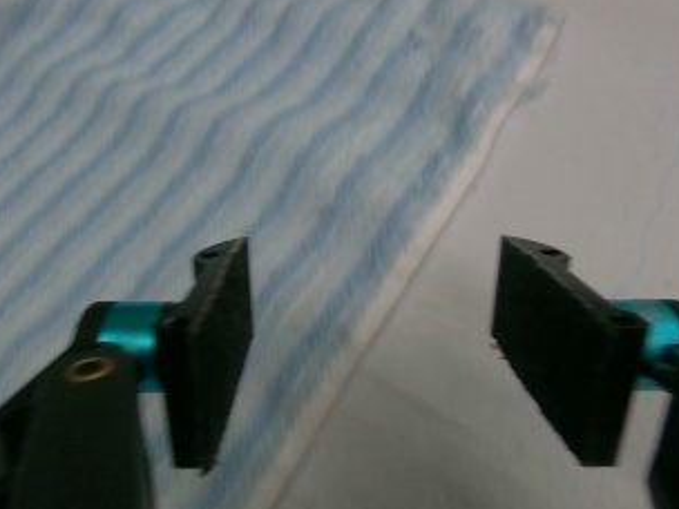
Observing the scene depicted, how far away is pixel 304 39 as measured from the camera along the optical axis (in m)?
0.20

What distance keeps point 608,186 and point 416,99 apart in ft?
0.23

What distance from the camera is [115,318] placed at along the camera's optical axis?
7.8 cm

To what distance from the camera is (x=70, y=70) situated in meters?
0.21

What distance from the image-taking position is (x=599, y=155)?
0.15m

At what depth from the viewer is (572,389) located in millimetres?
76

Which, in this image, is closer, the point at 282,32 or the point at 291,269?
the point at 291,269

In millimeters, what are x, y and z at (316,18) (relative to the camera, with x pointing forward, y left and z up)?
(210, 10, 102)

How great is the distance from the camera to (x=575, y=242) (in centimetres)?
13.9

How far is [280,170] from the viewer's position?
0.17m

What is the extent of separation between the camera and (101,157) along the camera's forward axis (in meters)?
0.18

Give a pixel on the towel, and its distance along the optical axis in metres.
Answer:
(128, 123), 0.189 metres

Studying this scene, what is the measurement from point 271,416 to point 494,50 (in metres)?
0.15

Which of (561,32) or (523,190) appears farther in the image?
(561,32)

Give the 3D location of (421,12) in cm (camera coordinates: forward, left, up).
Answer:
(20.4, -3.4, 10.1)

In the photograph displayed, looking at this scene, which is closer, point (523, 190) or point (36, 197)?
point (523, 190)

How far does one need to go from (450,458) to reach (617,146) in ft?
0.36

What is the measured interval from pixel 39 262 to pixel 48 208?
0.02 m
